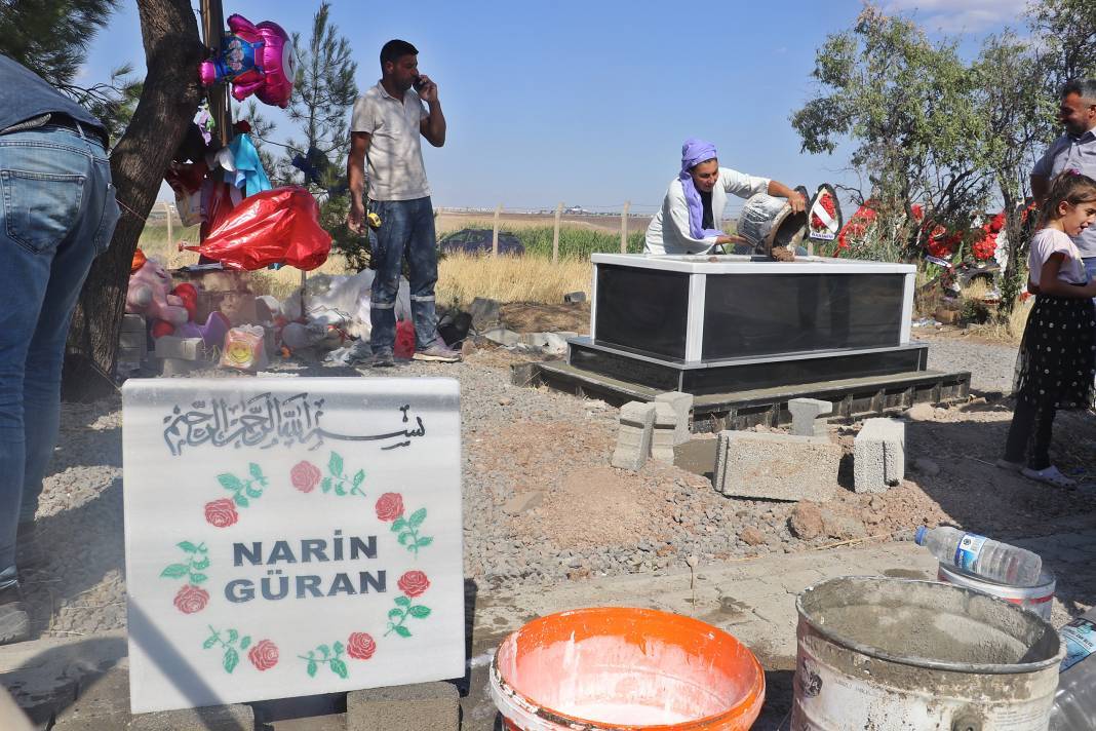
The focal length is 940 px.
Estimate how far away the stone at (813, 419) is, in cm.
562.9
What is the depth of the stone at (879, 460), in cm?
503.5
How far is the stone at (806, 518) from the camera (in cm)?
451.6
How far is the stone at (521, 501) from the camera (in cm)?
464.5
